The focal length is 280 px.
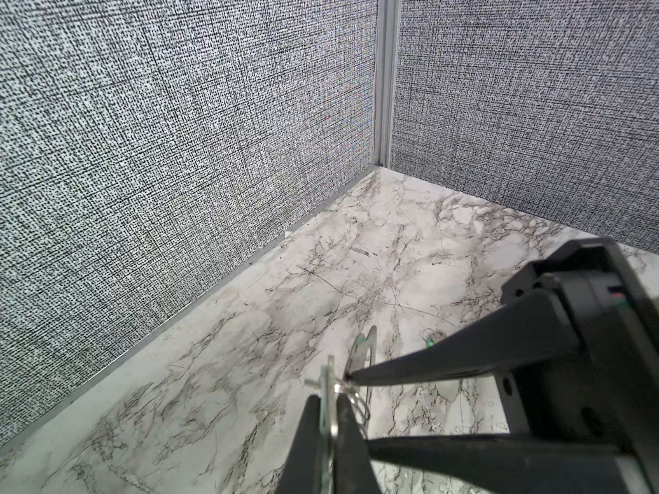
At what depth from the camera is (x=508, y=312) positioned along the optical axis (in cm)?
9.9

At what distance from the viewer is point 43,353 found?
1.192ft

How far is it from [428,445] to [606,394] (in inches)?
2.17

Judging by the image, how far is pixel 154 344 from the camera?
16.73 inches

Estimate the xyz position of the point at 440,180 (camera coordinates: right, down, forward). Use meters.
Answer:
(0.294, -0.165, 0.746)

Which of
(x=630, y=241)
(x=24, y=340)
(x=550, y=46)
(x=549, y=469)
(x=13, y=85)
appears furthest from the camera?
(x=630, y=241)

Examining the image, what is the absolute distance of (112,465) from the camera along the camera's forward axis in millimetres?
315

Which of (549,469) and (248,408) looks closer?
(549,469)

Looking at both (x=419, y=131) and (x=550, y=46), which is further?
(x=419, y=131)

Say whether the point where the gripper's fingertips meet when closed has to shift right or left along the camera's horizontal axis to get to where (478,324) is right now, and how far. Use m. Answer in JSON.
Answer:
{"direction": "right", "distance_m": 0.057}

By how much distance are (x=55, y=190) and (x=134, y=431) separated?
0.952 ft

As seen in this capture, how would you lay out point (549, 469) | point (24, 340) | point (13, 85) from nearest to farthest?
point (549, 469) < point (13, 85) < point (24, 340)

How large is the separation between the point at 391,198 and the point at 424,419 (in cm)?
44.4

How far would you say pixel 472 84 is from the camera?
0.591m

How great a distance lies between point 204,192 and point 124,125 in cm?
13.8

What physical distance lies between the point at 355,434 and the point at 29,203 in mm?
429

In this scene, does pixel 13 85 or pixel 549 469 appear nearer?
pixel 549 469

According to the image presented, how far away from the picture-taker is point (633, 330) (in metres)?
0.088

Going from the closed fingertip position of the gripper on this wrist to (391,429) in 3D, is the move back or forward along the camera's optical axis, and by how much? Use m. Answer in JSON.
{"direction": "forward", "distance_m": 0.229}

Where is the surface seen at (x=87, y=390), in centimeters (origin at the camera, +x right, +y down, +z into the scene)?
(-35.2, 19.5, 38.9)

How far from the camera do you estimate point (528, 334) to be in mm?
95

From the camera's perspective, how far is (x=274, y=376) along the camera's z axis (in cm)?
37.7

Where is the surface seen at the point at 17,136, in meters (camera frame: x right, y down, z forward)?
(-0.324, -0.108, 0.284)

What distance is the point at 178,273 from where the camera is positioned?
0.474m

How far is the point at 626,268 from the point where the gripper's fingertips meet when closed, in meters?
0.116

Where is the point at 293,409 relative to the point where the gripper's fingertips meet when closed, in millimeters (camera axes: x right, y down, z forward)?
(-43, 140, 252)

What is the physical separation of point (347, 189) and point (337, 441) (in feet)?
2.143
